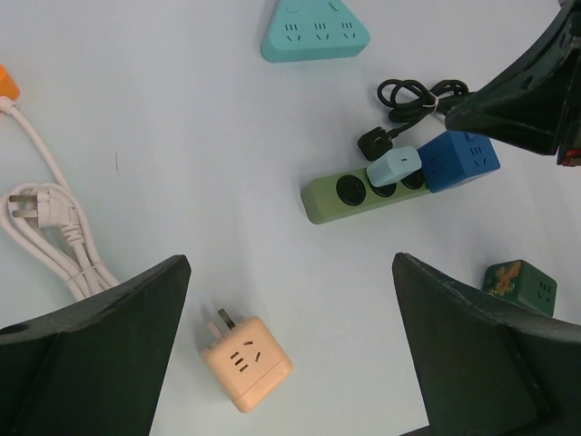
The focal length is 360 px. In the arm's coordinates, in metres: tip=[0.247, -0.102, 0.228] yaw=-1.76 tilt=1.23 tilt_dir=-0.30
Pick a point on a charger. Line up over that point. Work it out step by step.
Charger: at (245, 359)
Going straight down, the gripper lands at: (224, 307)
Gap right in the image ≈ 0.016 m
Gap up in the image ≈ -0.044 m
Image right, in the arm's axes = (cos(yaw), sin(yaw)) = (cos(-1.76), sin(-1.76)) = (-0.188, -0.982)
Image up, in the arm's axes = (-sin(yaw), cos(yaw)) = (0.982, -0.188)
Move = gap right · image right + gap up · image up = 0.016 · (-0.188, -0.982) + (-0.044) · (0.982, -0.188) = (-0.046, -0.007) m
Target = tip + move = (0.247, -0.102) + (-0.046, -0.007) = (0.201, -0.109) m
Length of the move = √((-0.046)² + (-0.007)²) = 0.047 m
Lined up to begin with (within 0.02 m)? 0.047 ≥ 0.02, so no
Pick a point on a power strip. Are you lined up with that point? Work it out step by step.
Power strip: at (310, 29)
Going straight down, the gripper lands at: (224, 307)
Gap right in the image ≈ 0.083 m
Gap up in the image ≈ 0.345 m
Image right, in the arm's axes = (cos(yaw), sin(yaw)) = (cos(-1.76), sin(-1.76)) = (-0.188, -0.982)
Image up, in the arm's axes = (-sin(yaw), cos(yaw)) = (0.982, -0.188)
Move = gap right · image right + gap up · image up = 0.083 · (-0.188, -0.982) + 0.345 · (0.982, -0.188) = (0.323, -0.146) m
Target = tip + move = (0.247, -0.102) + (0.323, -0.146) = (0.570, -0.248) m
Length of the move = √(0.323² + (-0.146)²) = 0.354 m
Lined up (within 0.02 m)? 0.354 ≥ 0.02, so no
